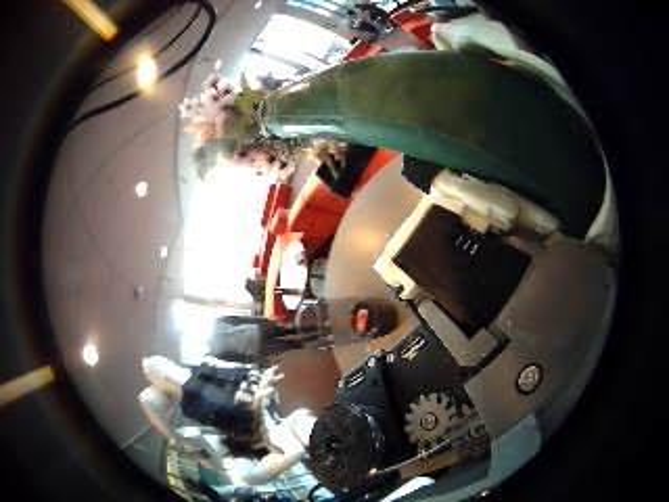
Weighing the spot at (x=266, y=212) against the spot at (x=408, y=312) for camera distance, the nearer is the spot at (x=408, y=312).
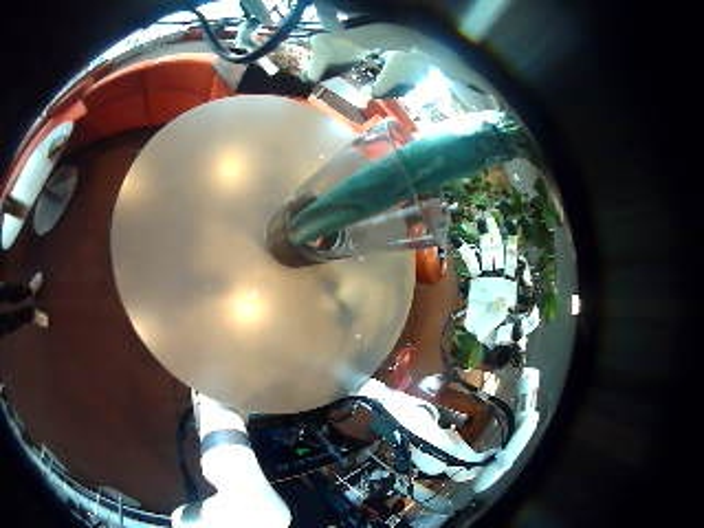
Weighing the spot at (x=262, y=265) against the spot at (x=196, y=322) for camera distance, the nearer is the spot at (x=196, y=322).
